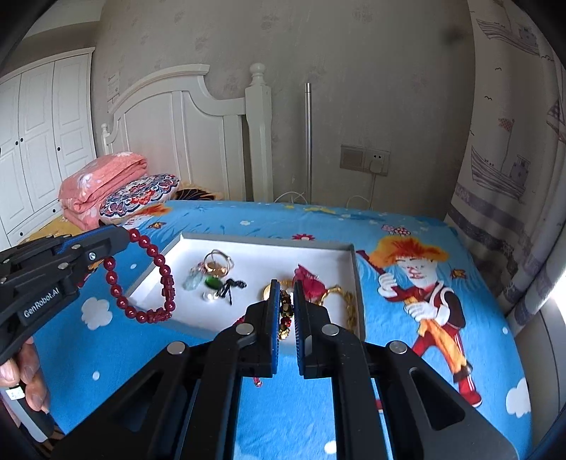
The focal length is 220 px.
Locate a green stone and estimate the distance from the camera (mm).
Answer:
(211,283), 287 mm

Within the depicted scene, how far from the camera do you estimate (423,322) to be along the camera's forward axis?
22.1 cm

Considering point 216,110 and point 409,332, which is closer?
point 409,332

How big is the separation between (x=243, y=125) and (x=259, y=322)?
858 millimetres

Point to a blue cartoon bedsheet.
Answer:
(407, 230)

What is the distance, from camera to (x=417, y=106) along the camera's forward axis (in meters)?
0.530

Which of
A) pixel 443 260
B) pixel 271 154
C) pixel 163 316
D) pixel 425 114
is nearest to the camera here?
pixel 163 316

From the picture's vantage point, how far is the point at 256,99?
0.670 meters

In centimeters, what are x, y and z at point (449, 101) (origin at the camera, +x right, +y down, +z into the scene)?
(54.7, -43.9, 46.4)

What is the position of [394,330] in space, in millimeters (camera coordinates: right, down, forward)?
(133, 116, 220)

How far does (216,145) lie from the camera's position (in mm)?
855

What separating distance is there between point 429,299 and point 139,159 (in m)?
1.424

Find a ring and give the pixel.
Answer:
[218,264]

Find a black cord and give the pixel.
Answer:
(232, 287)

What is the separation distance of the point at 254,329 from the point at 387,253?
1.083 feet

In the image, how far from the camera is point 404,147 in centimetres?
62.1

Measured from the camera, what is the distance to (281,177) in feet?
2.853

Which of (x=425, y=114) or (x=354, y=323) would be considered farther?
(x=425, y=114)

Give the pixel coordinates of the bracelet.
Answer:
[156, 283]

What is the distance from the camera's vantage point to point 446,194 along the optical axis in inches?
24.48

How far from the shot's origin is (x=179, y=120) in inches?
33.92

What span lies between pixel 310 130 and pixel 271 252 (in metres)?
0.487

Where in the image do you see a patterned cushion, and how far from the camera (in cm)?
(142, 195), 67.6 cm
